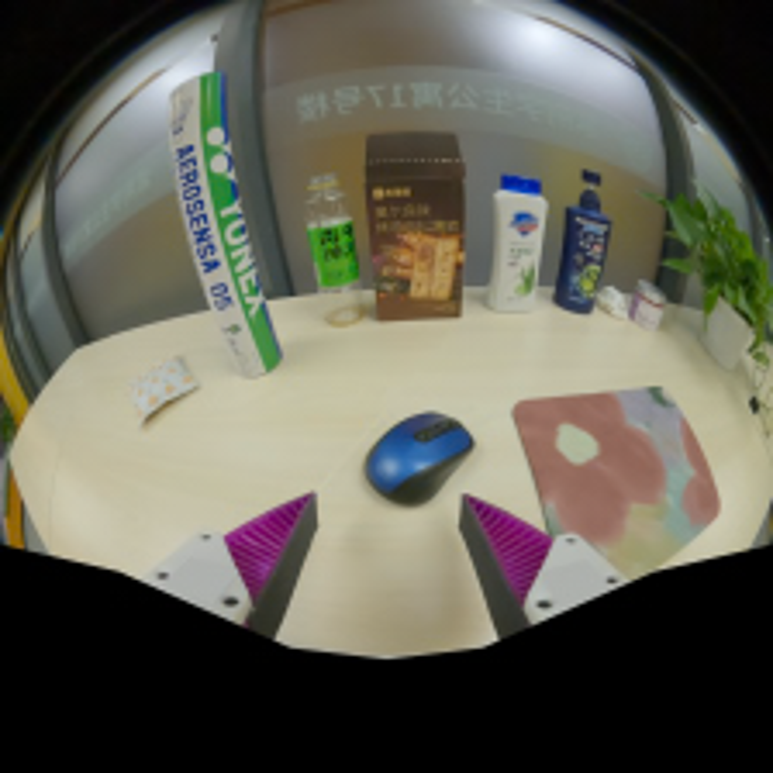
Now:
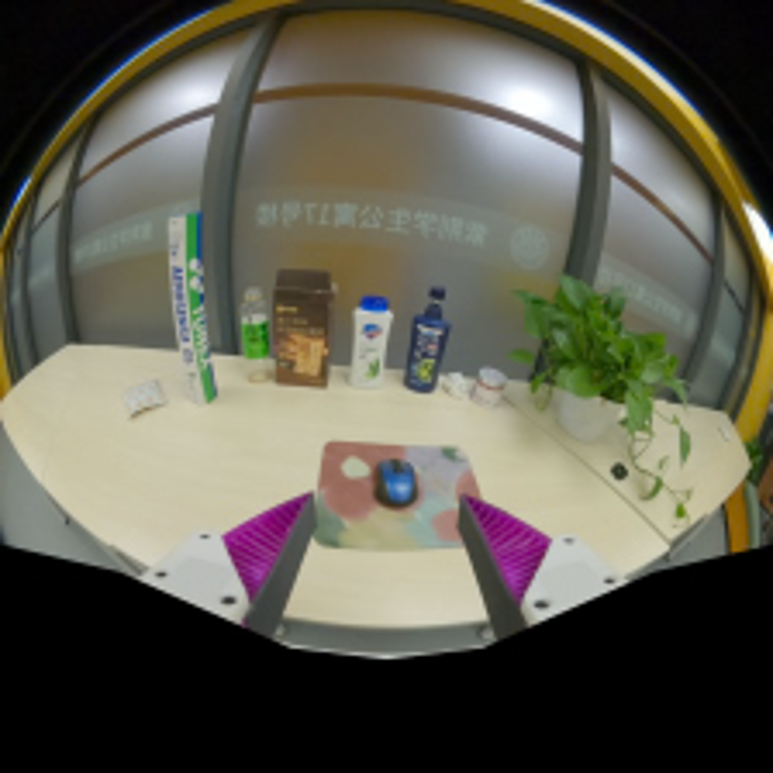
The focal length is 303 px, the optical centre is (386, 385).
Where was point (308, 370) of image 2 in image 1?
[434, 291]
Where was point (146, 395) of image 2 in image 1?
[164, 382]
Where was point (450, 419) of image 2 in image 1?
[631, 347]
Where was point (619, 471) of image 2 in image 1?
[754, 403]
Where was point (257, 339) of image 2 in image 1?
[339, 251]
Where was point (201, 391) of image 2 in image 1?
[254, 353]
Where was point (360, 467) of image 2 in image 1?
[582, 441]
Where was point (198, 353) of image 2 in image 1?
[239, 287]
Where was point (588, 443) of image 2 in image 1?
[730, 372]
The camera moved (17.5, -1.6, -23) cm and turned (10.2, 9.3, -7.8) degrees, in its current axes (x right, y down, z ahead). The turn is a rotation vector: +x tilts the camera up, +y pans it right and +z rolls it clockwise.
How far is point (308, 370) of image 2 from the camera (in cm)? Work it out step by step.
In image 1: (434, 291)
Lens distortion: small
Corrected for the turn = (434, 291) rotated by (-10.2, -9.3, 7.8) degrees = (392, 352)
Disparity in x = 392 - 308 = 84 px
Pixels from centre = 392 - 386 = 6 px
Depth = (focal length * move right - pixels from centre * move ahead) / disparity = (303 * 17.5 - 6 * (-23)) / 84 = (5302.5 - (-138)) / 84 = 5440.5 / 84 = 64.8 cm
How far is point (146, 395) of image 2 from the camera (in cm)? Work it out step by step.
In image 1: (164, 382)
Lens distortion: too large to triangulate
Depth: about 50.8 cm
